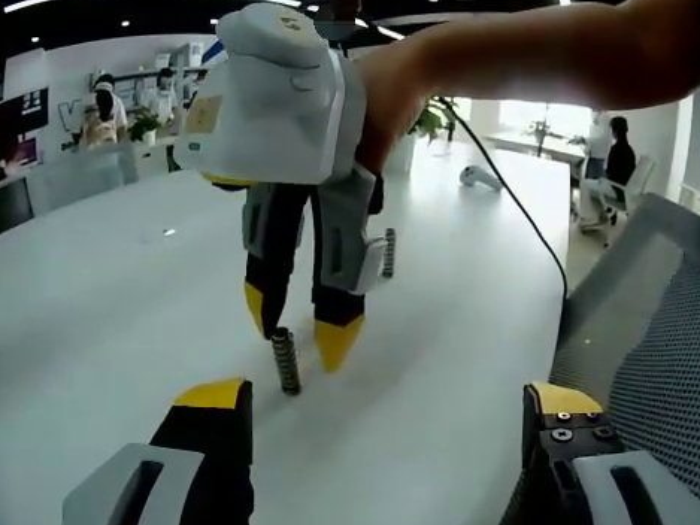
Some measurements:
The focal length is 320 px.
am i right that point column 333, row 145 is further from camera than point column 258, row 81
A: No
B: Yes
B: Yes
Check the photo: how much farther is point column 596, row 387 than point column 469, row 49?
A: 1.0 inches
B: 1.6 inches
A: 1.0 inches
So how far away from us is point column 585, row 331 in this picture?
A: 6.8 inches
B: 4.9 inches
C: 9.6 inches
C: 9.6 inches
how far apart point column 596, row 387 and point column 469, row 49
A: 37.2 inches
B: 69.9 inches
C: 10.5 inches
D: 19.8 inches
C: 10.5 inches
